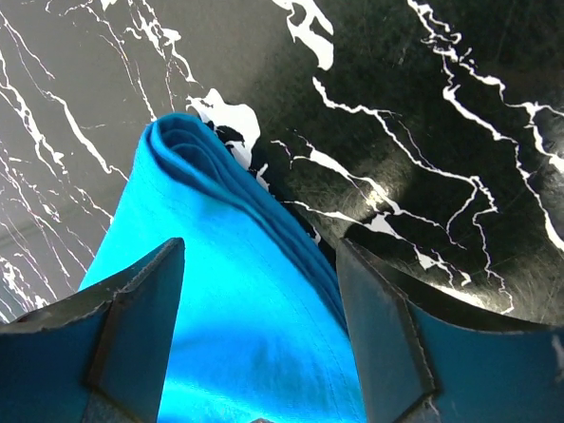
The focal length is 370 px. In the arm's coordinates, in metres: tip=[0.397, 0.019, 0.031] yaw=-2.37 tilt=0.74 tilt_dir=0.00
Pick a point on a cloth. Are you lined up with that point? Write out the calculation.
Cloth: at (261, 346)
Spot straight below the gripper: (270, 239)
Gap right in the picture ≈ -0.004 m
Gap up in the picture ≈ -0.057 m
Picture right, in the arm's axes = (cos(yaw), sin(yaw)) = (cos(-2.37), sin(-2.37)) = (-0.717, -0.697)
Picture up, in the arm's axes = (-sin(yaw), cos(yaw)) = (0.697, -0.717)
Move = gap right × picture right + gap up × picture up = -0.004 × (-0.717, -0.697) + (-0.057) × (0.697, -0.717) = (-0.037, 0.044) m
New position = tip + move = (0.397, 0.019) + (-0.037, 0.044) = (0.360, 0.063) m
Length of the move = √((-0.037)² + 0.044²) = 0.057 m
Lined up (within 0.02 m)? 0.057 ≥ 0.02, so no
